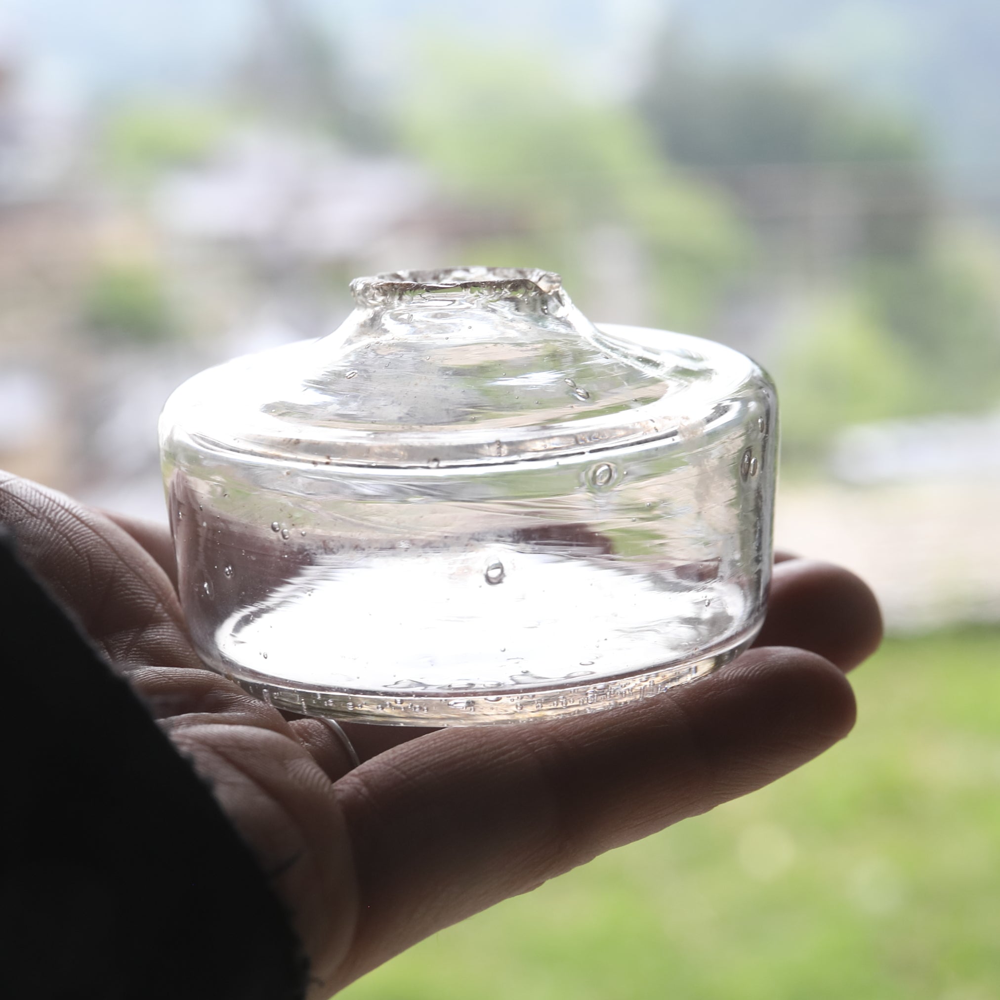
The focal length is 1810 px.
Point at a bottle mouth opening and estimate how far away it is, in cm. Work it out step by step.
Pixel: (455, 283)
Endpoints: (351, 289), (561, 279)
Apparent size = √((561 - 351)² + (289 - 279)²) = 210 px
Real size ≈ 3.0 cm
Depth = focal length · real size / apparent size = 1810 · 3.0 / 210 = 25.9 cm
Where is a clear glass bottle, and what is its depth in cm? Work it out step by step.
Pixel: (471, 508)
Endpoints: (171, 518), (771, 493)
Apparent size = √((771 - 171)² + (518 - 493)²) = 601 px
Real size ≈ 8.0 cm
Depth = focal length · real size / apparent size = 1810 · 8.0 / 601 = 24.1 cm
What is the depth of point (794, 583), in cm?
27.2
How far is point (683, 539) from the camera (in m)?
0.244
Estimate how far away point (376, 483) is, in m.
0.231
